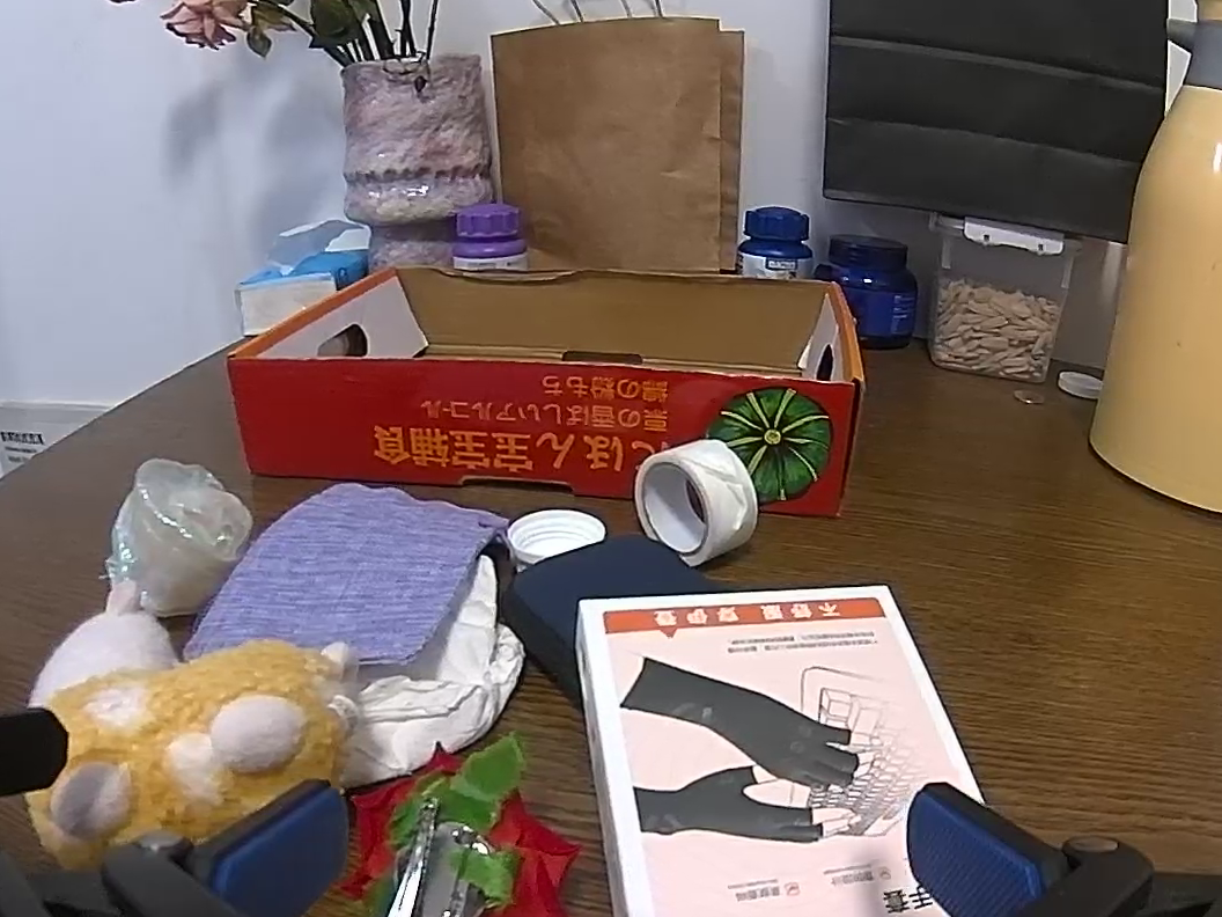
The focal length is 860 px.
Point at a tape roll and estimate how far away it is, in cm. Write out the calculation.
Location: (714, 489)
Endpoints: (678, 447), (714, 557)
Apparent size = √((714 - 678)² + (557 - 447)²) = 116 px
Actual size ≈ 4.7 cm
Distance from the camera = focal length × actual size / apparent size = 860 × 4.7 / 116 = 34.8 cm
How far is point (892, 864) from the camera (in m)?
0.189
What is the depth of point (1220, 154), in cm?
34.7
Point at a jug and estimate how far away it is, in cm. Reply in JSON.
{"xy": [1221, 312], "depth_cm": 37.8}
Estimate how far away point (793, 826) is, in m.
0.196
